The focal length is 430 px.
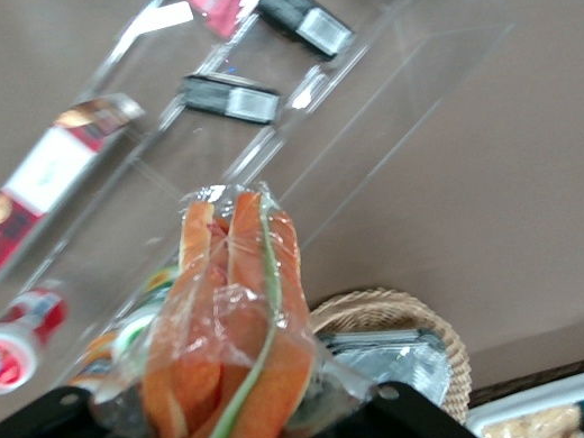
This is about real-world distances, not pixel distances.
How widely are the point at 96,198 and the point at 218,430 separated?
44.7 cm

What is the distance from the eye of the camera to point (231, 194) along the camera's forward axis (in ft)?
0.624

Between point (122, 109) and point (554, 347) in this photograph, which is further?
point (554, 347)

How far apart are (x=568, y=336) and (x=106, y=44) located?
67.8 cm

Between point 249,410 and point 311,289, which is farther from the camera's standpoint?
point 311,289

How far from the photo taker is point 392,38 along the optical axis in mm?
457

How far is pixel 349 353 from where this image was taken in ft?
1.565

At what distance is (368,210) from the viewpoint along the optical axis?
1.695 feet

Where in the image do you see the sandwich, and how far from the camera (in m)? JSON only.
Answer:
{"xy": [231, 326], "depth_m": 0.112}

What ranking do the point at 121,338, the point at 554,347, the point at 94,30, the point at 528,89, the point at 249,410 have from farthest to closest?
the point at 554,347 > the point at 528,89 > the point at 94,30 > the point at 121,338 > the point at 249,410

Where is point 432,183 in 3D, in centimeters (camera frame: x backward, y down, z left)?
(-51.3, -4.2, -16.4)

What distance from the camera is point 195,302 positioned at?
0.120 metres

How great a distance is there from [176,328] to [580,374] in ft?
2.163

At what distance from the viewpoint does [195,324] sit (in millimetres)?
113

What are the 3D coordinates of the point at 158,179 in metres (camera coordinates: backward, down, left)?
(-0.481, -0.045, 0.151)

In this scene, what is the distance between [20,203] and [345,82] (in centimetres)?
34.1

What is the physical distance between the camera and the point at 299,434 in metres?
0.088

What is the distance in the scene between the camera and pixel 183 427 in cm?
9.4
